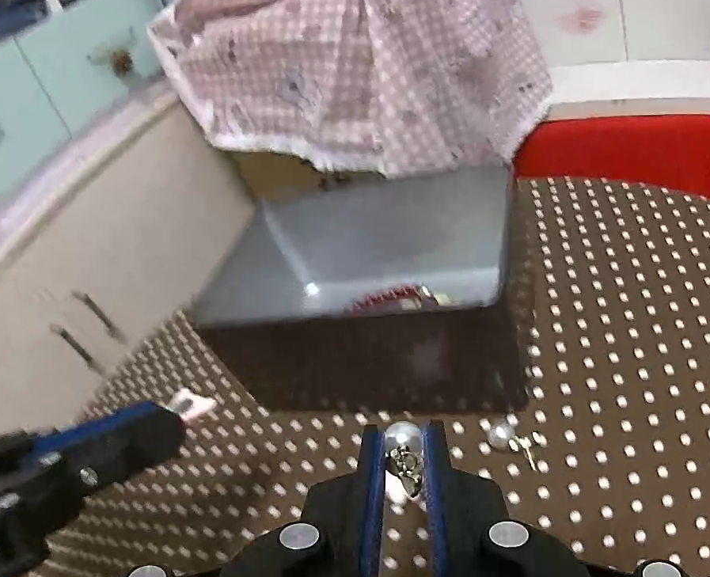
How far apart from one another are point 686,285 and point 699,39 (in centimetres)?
137.2

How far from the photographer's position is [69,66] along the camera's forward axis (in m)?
0.770

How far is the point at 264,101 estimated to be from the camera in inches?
33.73

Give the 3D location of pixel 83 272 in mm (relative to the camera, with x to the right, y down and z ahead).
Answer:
(-459, -34, 737)

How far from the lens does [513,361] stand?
0.579 ft

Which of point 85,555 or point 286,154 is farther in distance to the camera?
point 286,154

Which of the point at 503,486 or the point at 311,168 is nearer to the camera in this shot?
the point at 503,486

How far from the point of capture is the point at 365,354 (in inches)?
7.60

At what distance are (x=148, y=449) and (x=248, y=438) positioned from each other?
0.344 ft

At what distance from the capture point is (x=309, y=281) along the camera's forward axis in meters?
0.313

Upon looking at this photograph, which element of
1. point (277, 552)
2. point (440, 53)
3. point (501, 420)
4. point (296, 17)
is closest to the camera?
point (277, 552)

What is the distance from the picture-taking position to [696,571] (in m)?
0.116

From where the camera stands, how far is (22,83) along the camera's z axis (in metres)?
0.686

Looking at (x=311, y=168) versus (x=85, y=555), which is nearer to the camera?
(x=85, y=555)

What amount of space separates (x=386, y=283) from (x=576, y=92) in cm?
109.6

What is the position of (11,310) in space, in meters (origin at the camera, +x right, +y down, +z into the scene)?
(-0.531, 0.022, 0.618)

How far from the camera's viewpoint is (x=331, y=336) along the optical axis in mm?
191

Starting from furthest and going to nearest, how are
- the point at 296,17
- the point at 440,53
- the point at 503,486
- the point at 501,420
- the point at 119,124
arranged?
the point at 119,124, the point at 440,53, the point at 296,17, the point at 501,420, the point at 503,486

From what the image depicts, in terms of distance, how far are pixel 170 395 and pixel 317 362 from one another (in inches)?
5.72

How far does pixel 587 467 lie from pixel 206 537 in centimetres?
17.7

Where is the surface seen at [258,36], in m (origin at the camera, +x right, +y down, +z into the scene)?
(-0.175, -0.439, 0.765)

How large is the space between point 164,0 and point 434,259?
1.044 metres

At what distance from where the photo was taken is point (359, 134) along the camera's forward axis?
0.777m
